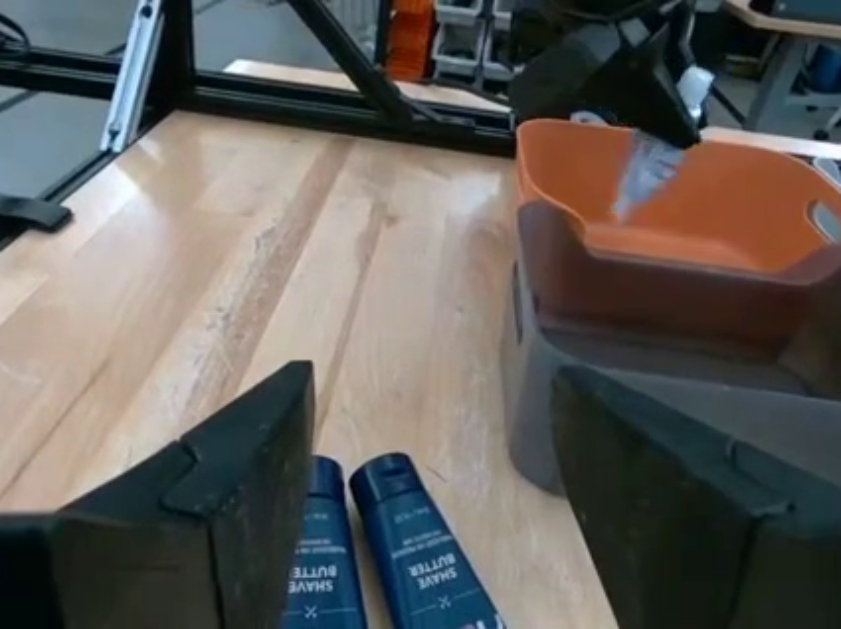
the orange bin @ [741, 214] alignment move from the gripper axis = right 26.1 cm, then down 6.6 cm
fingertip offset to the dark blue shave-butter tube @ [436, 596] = right 1.3 cm, then down 13.0 cm, then forward 7.5 cm
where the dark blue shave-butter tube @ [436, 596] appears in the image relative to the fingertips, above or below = below
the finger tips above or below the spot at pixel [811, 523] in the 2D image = above
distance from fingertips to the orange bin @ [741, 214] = 44.6 cm
